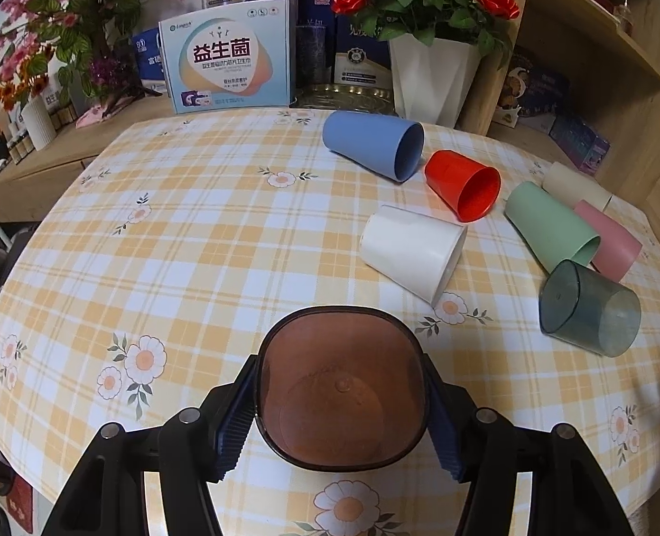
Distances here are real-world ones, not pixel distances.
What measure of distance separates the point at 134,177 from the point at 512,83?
0.78 meters

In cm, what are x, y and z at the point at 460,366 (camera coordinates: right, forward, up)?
(9.4, 18.8, -7.0)

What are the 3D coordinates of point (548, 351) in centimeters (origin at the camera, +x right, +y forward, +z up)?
(18.9, 19.4, -7.0)

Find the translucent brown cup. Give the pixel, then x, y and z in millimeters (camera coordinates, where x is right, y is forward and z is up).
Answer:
[341, 390], at (4, 89, -40)

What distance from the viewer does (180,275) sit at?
0.23 m

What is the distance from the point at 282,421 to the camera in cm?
8.1

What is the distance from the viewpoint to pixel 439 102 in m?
0.42

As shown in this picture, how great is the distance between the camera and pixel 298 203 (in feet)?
0.94

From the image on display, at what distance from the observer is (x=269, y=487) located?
0.14 meters

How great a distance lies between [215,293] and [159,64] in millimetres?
819

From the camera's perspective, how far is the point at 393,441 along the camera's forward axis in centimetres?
7.7

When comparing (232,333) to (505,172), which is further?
(505,172)

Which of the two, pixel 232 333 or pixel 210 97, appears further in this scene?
pixel 210 97

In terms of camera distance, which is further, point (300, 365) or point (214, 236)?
point (214, 236)

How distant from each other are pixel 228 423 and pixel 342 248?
0.19 meters

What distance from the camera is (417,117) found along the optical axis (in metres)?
0.47

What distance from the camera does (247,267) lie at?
0.771ft

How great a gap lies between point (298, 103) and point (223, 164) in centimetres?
29.5
